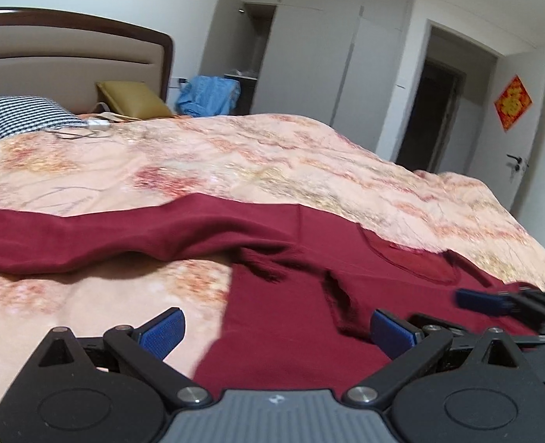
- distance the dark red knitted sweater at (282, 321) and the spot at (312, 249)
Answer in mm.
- Just about 127 millimetres.
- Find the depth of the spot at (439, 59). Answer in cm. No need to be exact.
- Roughly 293 centimetres.
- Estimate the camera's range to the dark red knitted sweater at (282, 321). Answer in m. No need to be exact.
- 0.23 metres, roughly.
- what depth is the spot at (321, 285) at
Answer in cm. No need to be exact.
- I'd estimate 29 centimetres.
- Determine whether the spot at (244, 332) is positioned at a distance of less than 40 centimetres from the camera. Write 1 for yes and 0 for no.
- 1
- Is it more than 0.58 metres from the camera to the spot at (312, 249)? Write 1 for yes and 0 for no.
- 0
